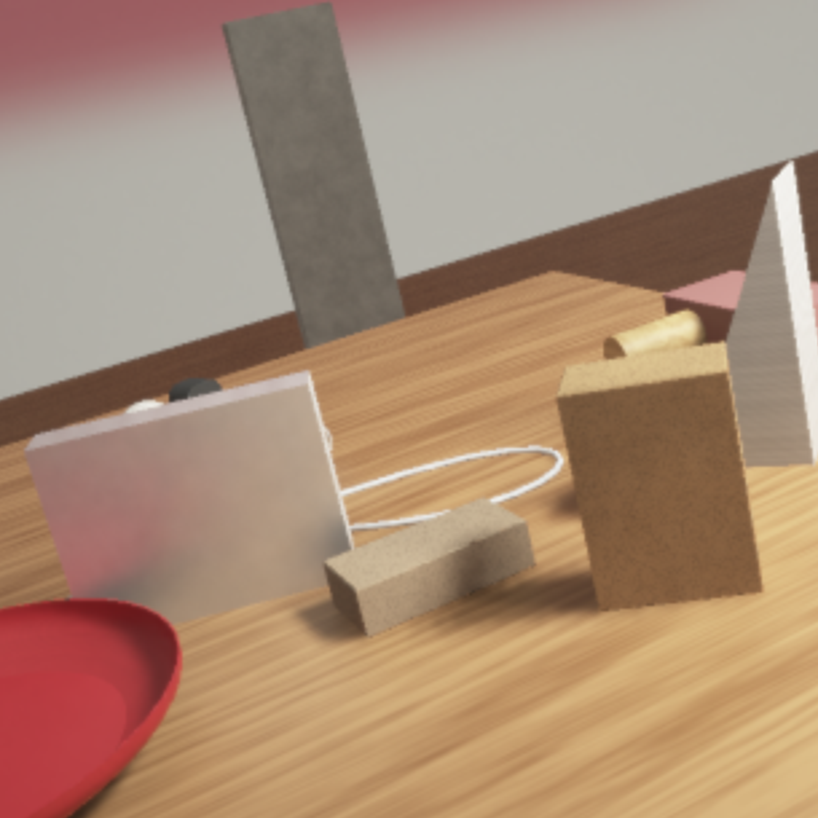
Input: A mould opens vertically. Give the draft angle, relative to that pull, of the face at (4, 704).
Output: Approximately 90°.
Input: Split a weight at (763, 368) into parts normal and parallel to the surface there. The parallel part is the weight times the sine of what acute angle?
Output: Approximately 90°.
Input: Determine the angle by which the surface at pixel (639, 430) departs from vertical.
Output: Approximately 0°.
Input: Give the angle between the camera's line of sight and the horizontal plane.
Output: Approximately 17°.
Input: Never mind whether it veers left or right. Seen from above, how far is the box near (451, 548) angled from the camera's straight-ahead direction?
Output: Approximately 70°.
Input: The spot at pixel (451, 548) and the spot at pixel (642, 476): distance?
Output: Approximately 10 cm.
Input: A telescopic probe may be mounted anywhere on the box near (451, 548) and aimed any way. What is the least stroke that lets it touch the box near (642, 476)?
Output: Approximately 4 cm.
